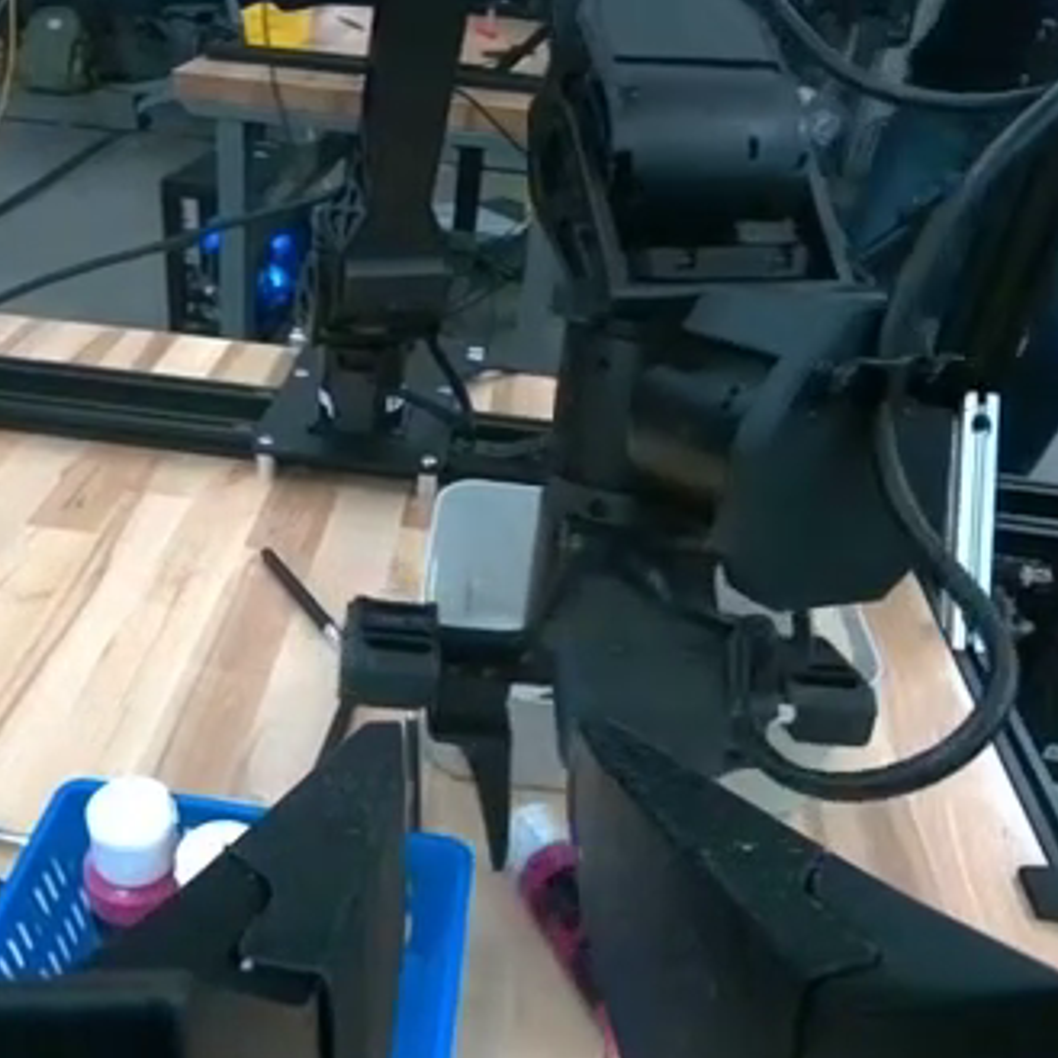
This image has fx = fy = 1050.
If the white cap at x=130, y=811 were pushed toward the left edge of the photo, would it get horizontally farther from the paint bottle at x=538, y=847? yes
If every pixel's x is replaced by image width minus x, does the paint bottle at x=538, y=847 then sit to the left or right of the white cap at x=130, y=811? left
